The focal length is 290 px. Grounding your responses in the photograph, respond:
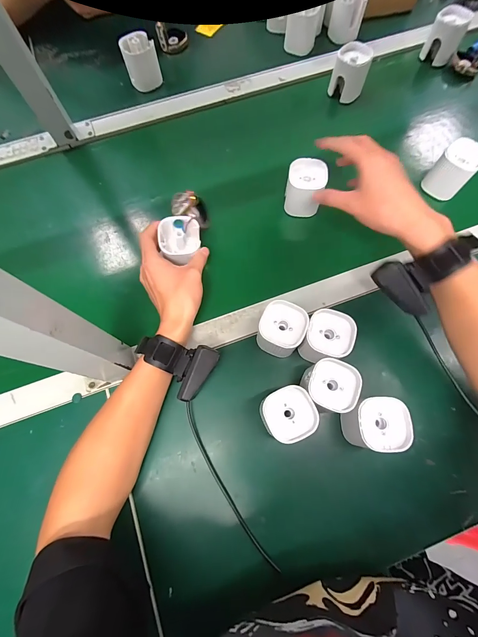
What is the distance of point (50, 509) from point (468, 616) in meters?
0.36

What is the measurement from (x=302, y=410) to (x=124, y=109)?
626 millimetres

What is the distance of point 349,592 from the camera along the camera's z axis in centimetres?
25.8

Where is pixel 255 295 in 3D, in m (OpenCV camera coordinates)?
(0.030, -0.043, 0.533)

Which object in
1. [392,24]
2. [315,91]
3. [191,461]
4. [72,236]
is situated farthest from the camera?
[392,24]

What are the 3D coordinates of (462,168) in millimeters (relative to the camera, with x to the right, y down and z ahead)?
(339, -227, 439)

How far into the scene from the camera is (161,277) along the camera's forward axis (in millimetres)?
352

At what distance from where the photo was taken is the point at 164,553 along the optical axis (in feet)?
1.07

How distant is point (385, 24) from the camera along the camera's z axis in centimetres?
67.8

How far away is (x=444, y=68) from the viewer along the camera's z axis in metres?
0.58

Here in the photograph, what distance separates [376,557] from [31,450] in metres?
0.44

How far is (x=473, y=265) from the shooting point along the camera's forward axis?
0.952ft

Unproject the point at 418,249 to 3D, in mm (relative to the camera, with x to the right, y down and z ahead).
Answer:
(188, -72, 303)

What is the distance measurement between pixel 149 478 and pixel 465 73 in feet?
2.95

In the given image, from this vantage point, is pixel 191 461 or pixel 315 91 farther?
pixel 315 91

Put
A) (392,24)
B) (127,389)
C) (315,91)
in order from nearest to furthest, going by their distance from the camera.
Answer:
(127,389), (315,91), (392,24)

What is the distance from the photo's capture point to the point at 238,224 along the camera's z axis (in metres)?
0.51

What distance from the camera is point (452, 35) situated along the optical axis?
1.774 feet

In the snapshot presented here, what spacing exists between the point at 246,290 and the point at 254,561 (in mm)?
382

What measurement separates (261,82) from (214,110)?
0.11 meters

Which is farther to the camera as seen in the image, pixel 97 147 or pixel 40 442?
pixel 97 147

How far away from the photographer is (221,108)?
1.818 feet

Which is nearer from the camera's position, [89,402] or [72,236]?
[89,402]
